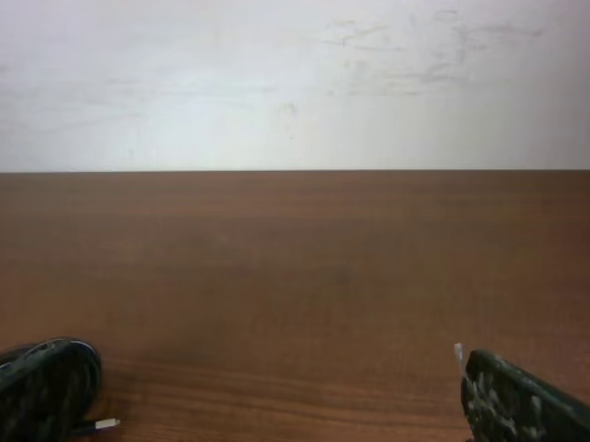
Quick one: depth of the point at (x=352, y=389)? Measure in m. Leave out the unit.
0.284
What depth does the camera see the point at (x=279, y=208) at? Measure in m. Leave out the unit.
0.527
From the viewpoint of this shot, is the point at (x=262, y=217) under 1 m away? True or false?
True
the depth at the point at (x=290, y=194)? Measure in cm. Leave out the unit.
55.9
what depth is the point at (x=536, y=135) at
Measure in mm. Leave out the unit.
581
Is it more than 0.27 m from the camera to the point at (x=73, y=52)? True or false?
True
